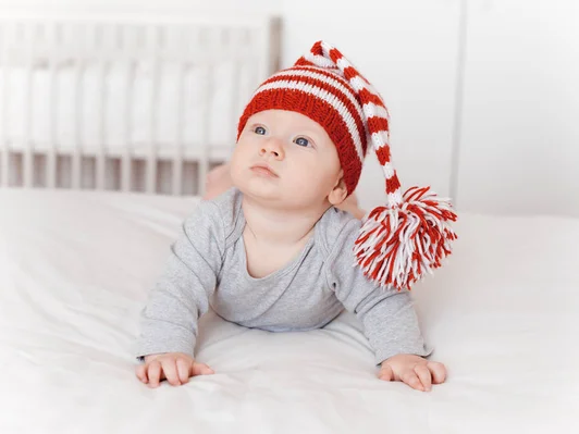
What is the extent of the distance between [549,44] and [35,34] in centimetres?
185

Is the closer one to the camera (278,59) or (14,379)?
(14,379)

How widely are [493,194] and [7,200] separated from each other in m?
1.61

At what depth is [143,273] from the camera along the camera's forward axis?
125 cm

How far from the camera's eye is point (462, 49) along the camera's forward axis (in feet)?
8.33

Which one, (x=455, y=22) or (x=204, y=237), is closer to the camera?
(x=204, y=237)

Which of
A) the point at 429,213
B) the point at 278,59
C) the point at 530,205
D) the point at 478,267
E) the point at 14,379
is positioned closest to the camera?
the point at 14,379

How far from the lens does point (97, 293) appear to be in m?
1.14

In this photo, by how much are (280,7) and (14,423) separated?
2712 millimetres

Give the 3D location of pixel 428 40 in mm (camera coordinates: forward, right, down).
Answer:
(2567, 460, -585)

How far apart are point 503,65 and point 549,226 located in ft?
3.98

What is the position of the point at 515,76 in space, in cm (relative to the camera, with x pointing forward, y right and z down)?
(247, 72, -45)

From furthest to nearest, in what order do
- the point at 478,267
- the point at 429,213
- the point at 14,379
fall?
the point at 478,267 → the point at 429,213 → the point at 14,379

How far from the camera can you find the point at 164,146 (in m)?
2.57

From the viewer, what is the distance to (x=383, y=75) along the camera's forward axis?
102 inches

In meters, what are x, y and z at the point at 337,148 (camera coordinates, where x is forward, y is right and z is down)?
(1.03, 0.06, -0.09)

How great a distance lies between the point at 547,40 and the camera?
7.86 feet

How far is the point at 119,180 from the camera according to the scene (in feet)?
10.2

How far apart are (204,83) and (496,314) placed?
5.33ft

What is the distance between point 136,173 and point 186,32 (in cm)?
60

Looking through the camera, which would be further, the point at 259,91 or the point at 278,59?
the point at 278,59

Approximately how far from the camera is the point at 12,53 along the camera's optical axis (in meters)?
3.05

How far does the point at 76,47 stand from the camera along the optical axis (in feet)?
8.68
